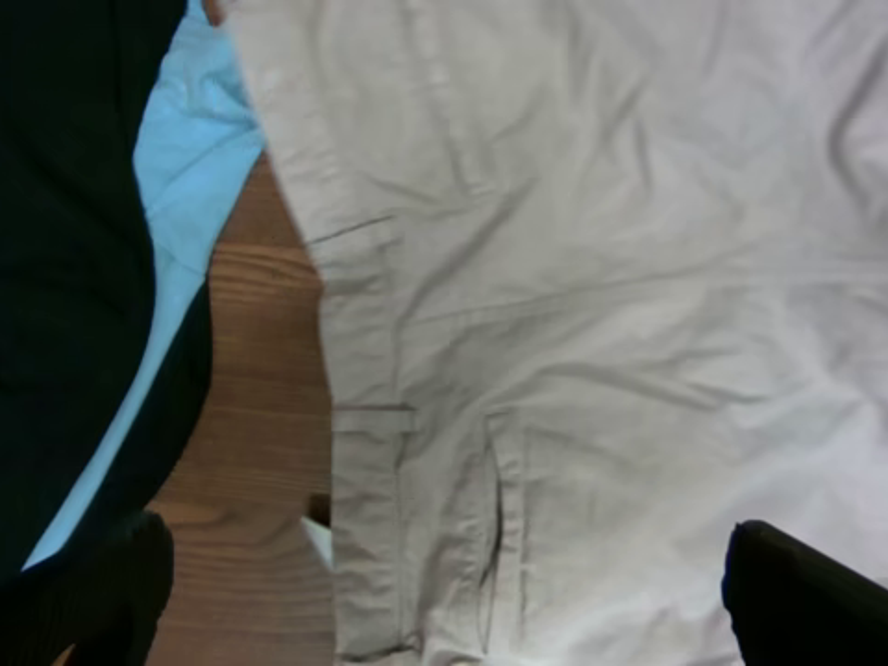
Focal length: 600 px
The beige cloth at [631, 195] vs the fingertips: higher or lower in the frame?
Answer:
Higher.
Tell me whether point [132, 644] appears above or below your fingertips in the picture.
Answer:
Below.
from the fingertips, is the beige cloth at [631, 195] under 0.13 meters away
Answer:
Nope.
